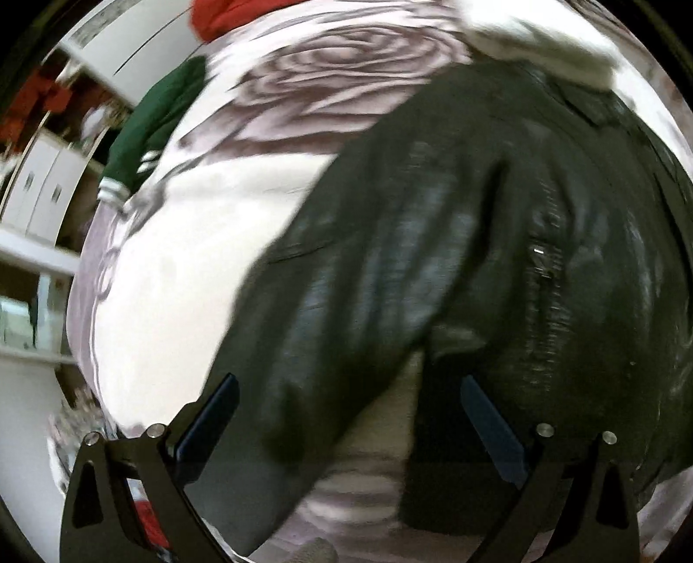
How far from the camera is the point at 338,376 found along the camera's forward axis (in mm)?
189

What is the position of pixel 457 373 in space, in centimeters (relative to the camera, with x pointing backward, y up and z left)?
(-18.1, -6.9, -8.4)

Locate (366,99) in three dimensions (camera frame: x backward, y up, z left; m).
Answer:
(-0.299, 0.246, -0.027)

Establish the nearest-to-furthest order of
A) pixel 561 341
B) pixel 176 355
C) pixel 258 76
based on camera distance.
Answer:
pixel 561 341
pixel 176 355
pixel 258 76

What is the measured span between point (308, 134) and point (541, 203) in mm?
272

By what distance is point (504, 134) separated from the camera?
20.7cm

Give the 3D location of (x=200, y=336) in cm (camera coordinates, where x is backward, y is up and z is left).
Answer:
(-26.6, -6.1, 16.6)

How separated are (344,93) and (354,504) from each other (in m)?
0.485

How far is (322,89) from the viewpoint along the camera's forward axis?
1.084 ft

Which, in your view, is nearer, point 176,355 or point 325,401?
point 325,401

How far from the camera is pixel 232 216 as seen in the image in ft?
0.966

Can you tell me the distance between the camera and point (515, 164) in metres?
0.195

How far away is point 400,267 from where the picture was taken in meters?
0.198

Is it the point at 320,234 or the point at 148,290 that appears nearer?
the point at 320,234

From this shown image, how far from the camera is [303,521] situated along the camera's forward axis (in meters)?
0.188

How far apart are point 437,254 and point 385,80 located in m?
0.298

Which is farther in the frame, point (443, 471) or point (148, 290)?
point (148, 290)

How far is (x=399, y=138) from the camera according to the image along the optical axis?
0.234m

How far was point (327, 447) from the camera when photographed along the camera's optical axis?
18.8 centimetres

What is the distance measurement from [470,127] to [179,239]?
0.385 m

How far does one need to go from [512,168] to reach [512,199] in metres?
0.034

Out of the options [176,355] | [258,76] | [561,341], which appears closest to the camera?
[561,341]

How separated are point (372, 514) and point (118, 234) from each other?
2.176 feet
